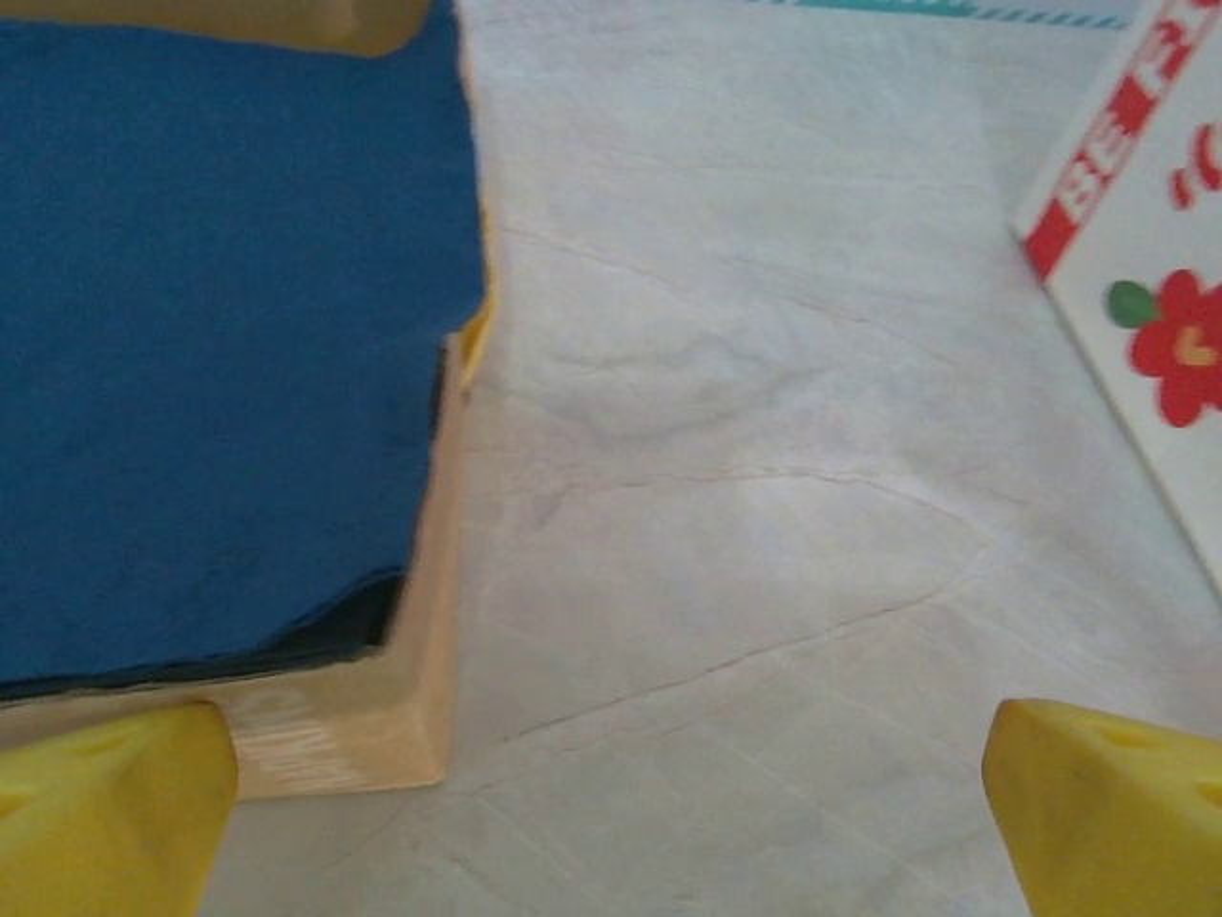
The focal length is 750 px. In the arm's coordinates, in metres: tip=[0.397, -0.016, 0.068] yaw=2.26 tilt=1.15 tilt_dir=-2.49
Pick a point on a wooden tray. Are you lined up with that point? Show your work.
Wooden tray: at (411, 650)
Where the gripper would land if lowered vertically: (580, 842)
Offset right in the image ~ -0.025 m
Offset up in the image ~ 0.010 m
Image right, in the arm's axes = (cos(yaw), sin(yaw)) = (cos(2.26), sin(2.26)) = (-0.636, 0.772)
Image up, in the arm's axes = (-sin(yaw), cos(yaw)) = (-0.772, -0.636)
Move = offset right * image right + offset up * image up = -0.025 * (-0.636, 0.772) + 0.010 * (-0.772, -0.636) = (0.008, -0.026) m
New position = tip + move = (0.397, -0.016) + (0.008, -0.026) = (0.405, -0.042) m
Length of the move = sqrt(0.008**2 + (-0.026)**2) = 0.027 m
Lined up (within 0.02 m)? 0.027 >= 0.02, so no
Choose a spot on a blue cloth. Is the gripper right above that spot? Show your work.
Blue cloth: at (210, 308)
Where the gripper would land if lowered vertically: (580, 842)
Offset right in the image ~ -0.077 m
Offset up in the image ~ 0.083 m
Image right, in the arm's axes = (cos(yaw), sin(yaw)) = (cos(2.26), sin(2.26)) = (-0.636, 0.772)
Image up, in the arm's axes = (-sin(yaw), cos(yaw)) = (-0.772, -0.636)
Move = offset right * image right + offset up * image up = -0.077 * (-0.636, 0.772) + 0.083 * (-0.772, -0.636) = (-0.015, -0.112) m
New position = tip + move = (0.397, -0.016) + (-0.015, -0.112) = (0.382, -0.128) m
Length of the move = sqrt((-0.015)**2 + (-0.112)**2) = 0.113 m
Lined up (within 0.02 m)? 0.113 >= 0.02, so no
